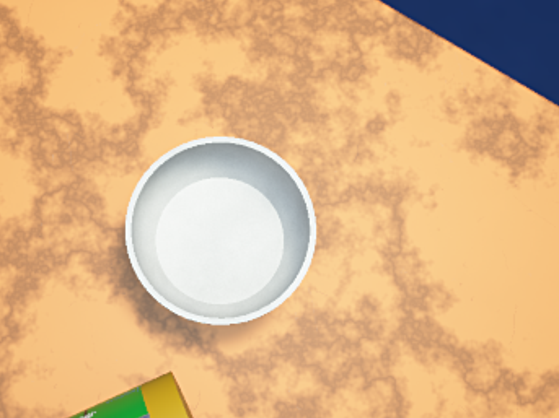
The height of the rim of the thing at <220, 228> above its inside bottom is 0.035 m.
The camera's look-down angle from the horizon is 78°.
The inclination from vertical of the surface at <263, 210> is 89°.
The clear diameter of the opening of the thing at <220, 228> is 0.084 m.
